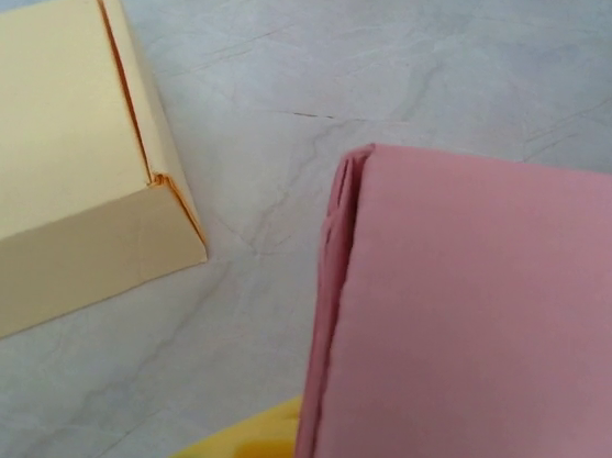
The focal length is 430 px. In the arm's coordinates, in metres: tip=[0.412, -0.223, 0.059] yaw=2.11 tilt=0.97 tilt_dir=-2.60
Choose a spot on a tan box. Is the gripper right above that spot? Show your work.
Tan box: pixel (98, 219)
Going straight down, the gripper lands at: (346, 438)
Offset right in the picture: about -0.070 m
Offset up in the picture: about 0.053 m
Picture right, in the arm's axes = (cos(yaw), sin(yaw)) = (cos(2.11), sin(2.11)) = (-0.513, 0.858)
Picture up, in the arm's axes = (-sin(yaw), cos(yaw)) = (-0.858, -0.513)
Move = offset right * picture right + offset up * picture up = -0.070 * (-0.513, 0.858) + 0.053 * (-0.858, -0.513) = (-0.010, -0.087) m
Goal = tip + move = (0.412, -0.223) + (-0.010, -0.087) = (0.402, -0.310) m
Distance to move = sqrt((-0.010)^2 + (-0.087)^2) = 0.088 m
Lined up (within 0.02 m)? 0.088 >= 0.02, so no
